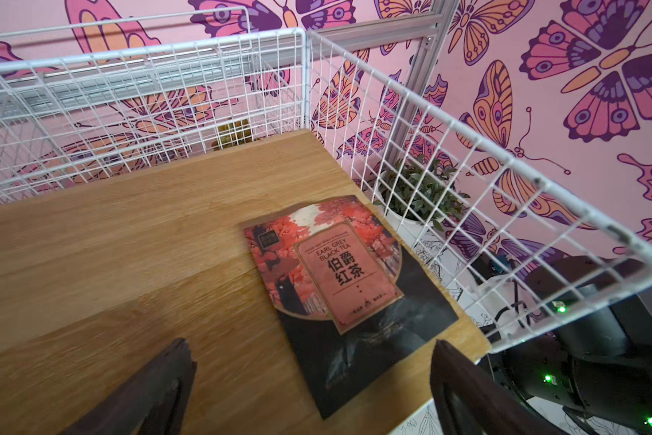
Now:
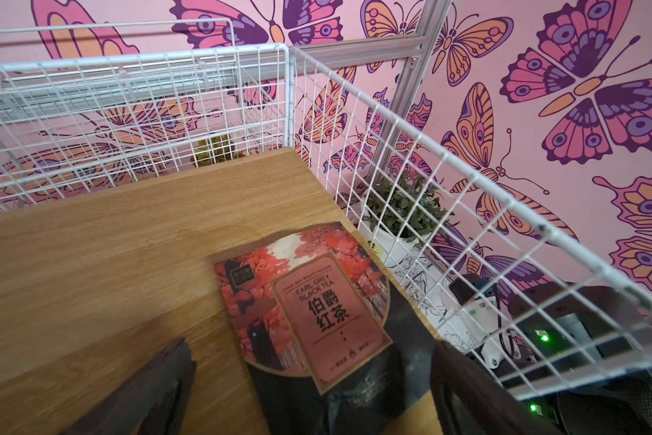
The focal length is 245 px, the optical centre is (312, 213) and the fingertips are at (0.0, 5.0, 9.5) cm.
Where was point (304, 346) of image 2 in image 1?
[325, 296]
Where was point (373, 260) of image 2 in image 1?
[386, 228]
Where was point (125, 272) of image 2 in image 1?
[167, 237]
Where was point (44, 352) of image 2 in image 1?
[109, 299]
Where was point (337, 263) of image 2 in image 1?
[353, 230]
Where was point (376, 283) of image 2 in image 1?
[389, 247]
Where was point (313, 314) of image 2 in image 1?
[332, 271]
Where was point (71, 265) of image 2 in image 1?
[121, 232]
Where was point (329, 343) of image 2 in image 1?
[347, 294]
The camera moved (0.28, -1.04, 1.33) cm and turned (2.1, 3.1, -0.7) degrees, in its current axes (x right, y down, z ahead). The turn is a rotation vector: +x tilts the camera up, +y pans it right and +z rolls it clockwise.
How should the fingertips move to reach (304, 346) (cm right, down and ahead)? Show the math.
In image 1: (325, 296)
Lens distortion: small
Corrected for the turn = (325, 296) rotated by (-2.1, -3.1, 0.7) degrees = (311, 306)
Shift in y = 306 - 346 = -40 px
Pixels from centre = 306 - 213 = 93 px
Depth = (focal length * move down - pixels from centre * move ahead) / shift = (245 * (-1.04) - 93 * 1.33) / (-40) = (-254.8 - 123.69) / (-40) = -378.49 / (-40) = 9.5 cm
Right of the camera ≈ -0.3 cm
Down from the camera ≈ 4.8 cm
Offset = (right, down, depth) - fingertips = (-0.3, 4.8, 9.5) - (0.0, 5.0, 9.5) = (-0.3, -0.2, 0.0) cm
Between the fingers? yes
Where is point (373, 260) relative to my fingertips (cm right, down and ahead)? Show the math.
In image 1: (386, 228)
Lens distortion: small
Corrected for the turn = (386, 228) rotated by (-2.1, -3.1, 0.7) degrees = (372, 238)
Shift in y = 238 - 260 = -22 px
Pixels from centre = 238 - 213 = 25 px
Depth = (focal length * move down - pixels from centre * move ahead) / shift = (245 * (-1.04) - 25 * 1.33) / (-22) = (-254.8 - 33.25) / (-22) = -288.05 / (-22) = 13.1 cm
Right of the camera ≈ 3.3 cm
Down from the camera ≈ 2.3 cm
Offset = (right, down, depth) - fingertips = (3.3, 2.3, 13.1) - (0.0, 5.0, 9.5) = (3.3, -2.7, 3.6) cm
Between the fingers? no
